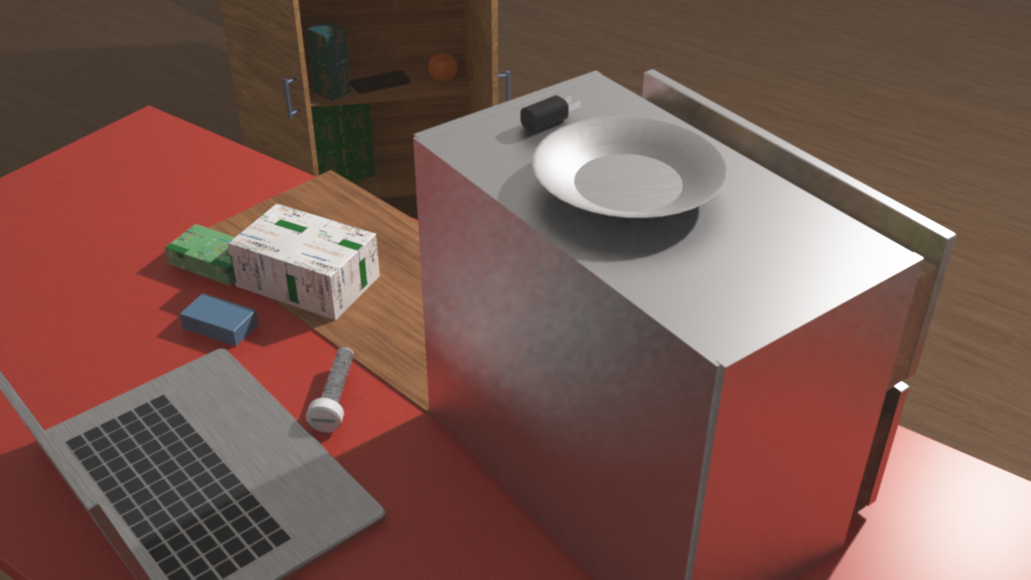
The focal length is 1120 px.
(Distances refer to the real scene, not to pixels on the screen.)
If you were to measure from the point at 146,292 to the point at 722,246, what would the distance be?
80.5 cm

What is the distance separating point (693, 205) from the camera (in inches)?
35.18

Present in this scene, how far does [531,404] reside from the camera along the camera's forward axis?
102.2 centimetres

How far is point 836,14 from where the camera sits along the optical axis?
4.266 meters

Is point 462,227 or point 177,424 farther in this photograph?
point 177,424

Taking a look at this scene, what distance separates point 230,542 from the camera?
1.070m

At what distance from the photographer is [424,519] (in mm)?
1110

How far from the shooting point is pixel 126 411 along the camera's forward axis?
1.213 m

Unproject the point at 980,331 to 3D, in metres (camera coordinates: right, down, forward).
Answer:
(1.149, 0.102, 2.777)

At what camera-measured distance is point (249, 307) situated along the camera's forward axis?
1.376 meters

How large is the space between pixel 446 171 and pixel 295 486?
0.369 metres

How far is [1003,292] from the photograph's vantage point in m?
2.902

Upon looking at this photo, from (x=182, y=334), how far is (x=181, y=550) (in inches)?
13.49

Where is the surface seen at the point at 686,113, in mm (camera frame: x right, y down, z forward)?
(170, -175, 1120)

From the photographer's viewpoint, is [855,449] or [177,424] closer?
[855,449]

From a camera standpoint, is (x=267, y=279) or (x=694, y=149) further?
(x=267, y=279)

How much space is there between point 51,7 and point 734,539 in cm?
409.1
